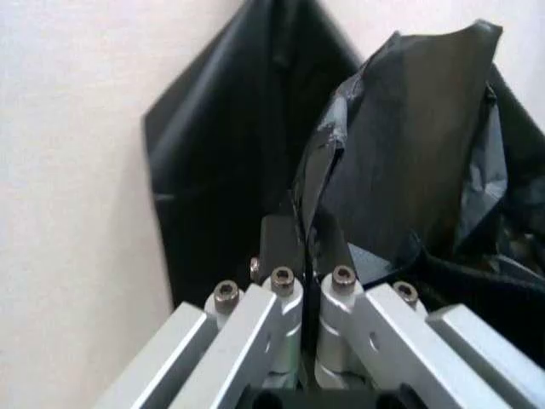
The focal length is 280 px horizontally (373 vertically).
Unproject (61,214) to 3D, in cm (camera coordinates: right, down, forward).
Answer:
(-18.1, 0.4, 23.2)

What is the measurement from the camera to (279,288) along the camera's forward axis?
0.090m

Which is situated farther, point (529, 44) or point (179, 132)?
point (529, 44)

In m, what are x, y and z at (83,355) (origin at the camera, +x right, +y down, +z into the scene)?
(-0.196, 0.114, 0.280)

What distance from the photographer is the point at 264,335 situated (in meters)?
0.076

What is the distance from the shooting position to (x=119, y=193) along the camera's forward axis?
0.821 ft

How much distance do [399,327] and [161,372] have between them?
0.059 metres

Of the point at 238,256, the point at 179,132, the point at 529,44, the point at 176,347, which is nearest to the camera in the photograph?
the point at 176,347

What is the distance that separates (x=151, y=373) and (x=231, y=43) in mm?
209

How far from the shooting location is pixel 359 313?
0.081 m

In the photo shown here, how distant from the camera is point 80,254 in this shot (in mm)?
249

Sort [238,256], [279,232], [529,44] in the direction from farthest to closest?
[529,44], [238,256], [279,232]

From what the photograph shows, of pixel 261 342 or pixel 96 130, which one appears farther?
pixel 96 130

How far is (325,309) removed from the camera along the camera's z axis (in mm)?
89

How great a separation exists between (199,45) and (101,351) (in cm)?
25.5

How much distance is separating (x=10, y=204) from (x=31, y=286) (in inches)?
2.36

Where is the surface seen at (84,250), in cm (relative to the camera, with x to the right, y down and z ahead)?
(-17.4, 2.9, 25.0)

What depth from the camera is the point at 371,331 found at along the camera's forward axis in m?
0.078

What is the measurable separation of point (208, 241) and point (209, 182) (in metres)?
0.041

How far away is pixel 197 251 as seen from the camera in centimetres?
24.5

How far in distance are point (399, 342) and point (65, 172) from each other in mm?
261

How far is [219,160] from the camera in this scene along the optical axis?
0.233 metres
